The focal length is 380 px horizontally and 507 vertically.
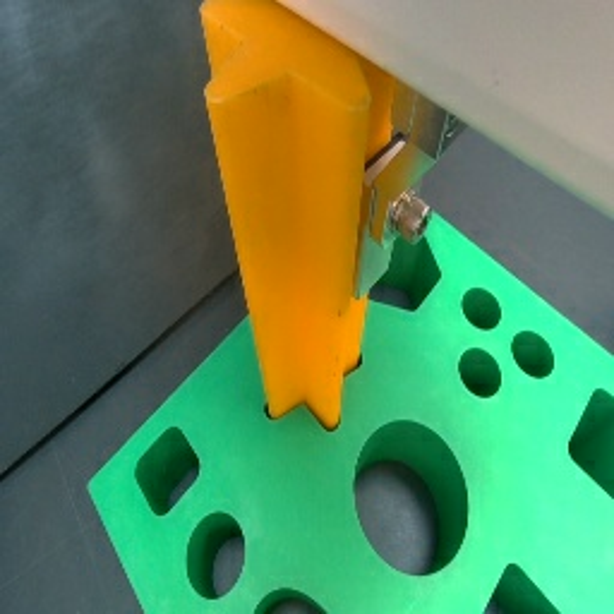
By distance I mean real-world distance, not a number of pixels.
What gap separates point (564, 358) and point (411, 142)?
0.15 meters

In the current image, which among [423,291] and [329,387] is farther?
[423,291]

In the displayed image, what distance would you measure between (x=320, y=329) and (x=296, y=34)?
0.253 ft

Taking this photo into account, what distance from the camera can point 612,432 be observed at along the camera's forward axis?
0.20m

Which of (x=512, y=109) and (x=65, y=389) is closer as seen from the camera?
(x=512, y=109)

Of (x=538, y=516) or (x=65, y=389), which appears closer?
(x=538, y=516)

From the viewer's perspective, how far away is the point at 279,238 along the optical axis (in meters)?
0.12

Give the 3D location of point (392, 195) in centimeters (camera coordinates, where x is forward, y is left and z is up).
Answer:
(11.0, -2.7, 2.5)

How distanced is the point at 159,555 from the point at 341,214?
0.459ft

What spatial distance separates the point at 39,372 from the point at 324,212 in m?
0.22

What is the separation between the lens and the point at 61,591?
0.679 feet

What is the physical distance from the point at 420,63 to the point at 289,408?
0.445 ft

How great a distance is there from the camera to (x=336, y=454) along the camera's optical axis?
0.576 ft

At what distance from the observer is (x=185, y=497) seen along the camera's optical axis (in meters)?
0.17

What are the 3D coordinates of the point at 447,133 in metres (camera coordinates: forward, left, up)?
(0.094, -0.037, 0.033)

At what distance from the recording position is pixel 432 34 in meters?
0.07

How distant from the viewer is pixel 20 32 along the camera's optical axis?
0.22 metres

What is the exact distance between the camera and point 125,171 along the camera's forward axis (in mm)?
248

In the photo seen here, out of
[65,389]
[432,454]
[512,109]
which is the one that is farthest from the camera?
[65,389]

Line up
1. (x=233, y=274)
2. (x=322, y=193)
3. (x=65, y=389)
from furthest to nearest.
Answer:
(x=233, y=274) > (x=65, y=389) > (x=322, y=193)

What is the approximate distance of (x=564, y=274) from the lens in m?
0.28

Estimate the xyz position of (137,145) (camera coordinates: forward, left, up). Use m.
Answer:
(0.250, 0.108, 0.083)

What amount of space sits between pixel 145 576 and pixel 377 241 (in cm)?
14.6
